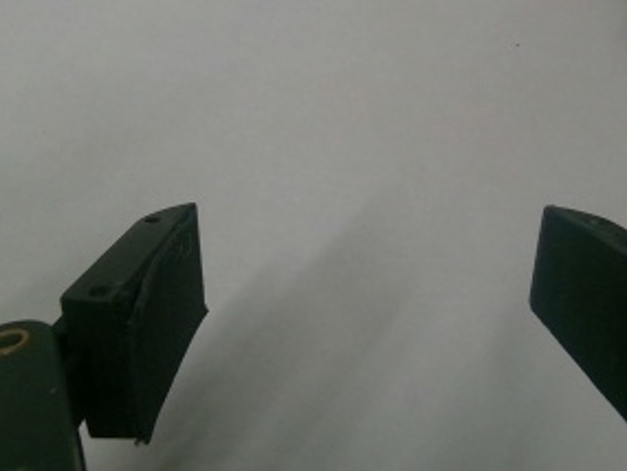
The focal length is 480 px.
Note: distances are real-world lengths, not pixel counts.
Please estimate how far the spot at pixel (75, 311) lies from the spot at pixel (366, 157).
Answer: Around 11.7 centimeters, point to point.
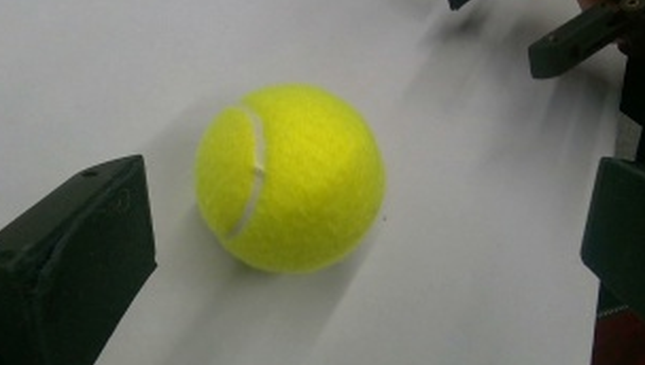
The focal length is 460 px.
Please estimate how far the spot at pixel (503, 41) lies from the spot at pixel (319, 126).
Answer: Around 23.6 centimeters, point to point.
